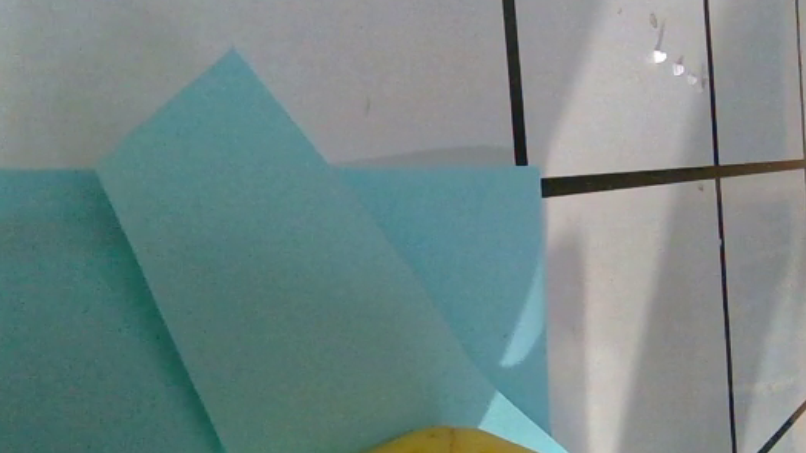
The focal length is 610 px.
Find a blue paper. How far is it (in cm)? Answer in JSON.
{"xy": [320, 350], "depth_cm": 8.2}
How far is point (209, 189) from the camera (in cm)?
7.3
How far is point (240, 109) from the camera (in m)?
0.077
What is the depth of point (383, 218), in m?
0.093
